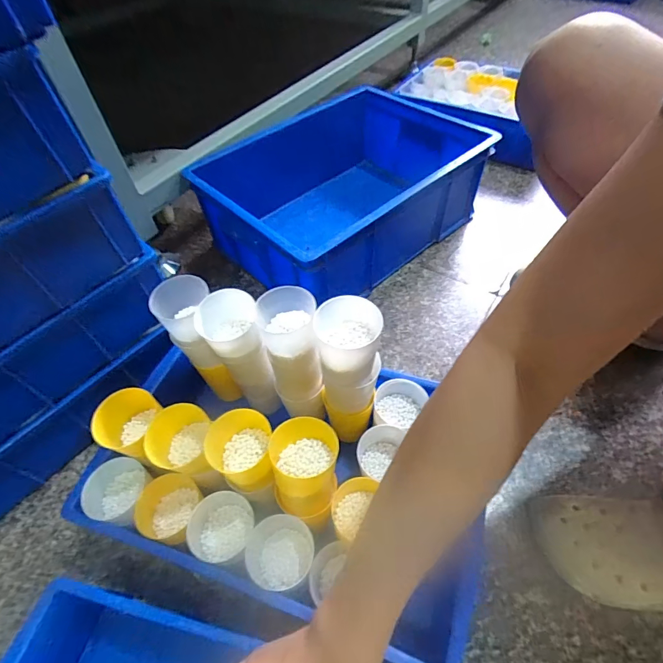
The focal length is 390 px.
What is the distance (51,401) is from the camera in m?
0.468

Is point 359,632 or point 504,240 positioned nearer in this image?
point 359,632

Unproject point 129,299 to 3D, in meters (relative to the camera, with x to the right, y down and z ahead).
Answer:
(-0.250, -0.040, 0.486)

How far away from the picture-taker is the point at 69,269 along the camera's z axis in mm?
415

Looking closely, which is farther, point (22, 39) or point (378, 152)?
point (378, 152)

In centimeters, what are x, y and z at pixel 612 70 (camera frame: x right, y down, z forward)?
(25.3, -23.4, 35.2)

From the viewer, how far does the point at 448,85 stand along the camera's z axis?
984mm

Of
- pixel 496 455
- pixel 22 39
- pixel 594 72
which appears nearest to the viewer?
pixel 496 455

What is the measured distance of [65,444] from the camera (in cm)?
51.1

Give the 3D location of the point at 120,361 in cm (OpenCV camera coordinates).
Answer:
(-27.6, 3.9, 51.2)

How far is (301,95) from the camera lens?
867 mm

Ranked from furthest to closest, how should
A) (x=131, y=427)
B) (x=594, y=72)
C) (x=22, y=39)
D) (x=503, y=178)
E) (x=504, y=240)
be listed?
(x=504, y=240) > (x=503, y=178) > (x=131, y=427) > (x=594, y=72) > (x=22, y=39)

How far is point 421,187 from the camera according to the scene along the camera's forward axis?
0.623m

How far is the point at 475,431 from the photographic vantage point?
0.761 ft

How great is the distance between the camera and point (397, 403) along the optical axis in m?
0.489

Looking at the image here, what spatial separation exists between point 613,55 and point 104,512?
672 millimetres

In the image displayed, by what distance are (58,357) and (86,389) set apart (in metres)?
0.063

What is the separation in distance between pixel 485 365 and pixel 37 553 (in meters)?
0.566

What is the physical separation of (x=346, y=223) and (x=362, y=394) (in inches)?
20.18

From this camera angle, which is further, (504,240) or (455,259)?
(504,240)

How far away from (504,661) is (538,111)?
544 millimetres

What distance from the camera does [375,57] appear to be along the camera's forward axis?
1.052m

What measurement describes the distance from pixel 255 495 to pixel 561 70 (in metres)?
0.506
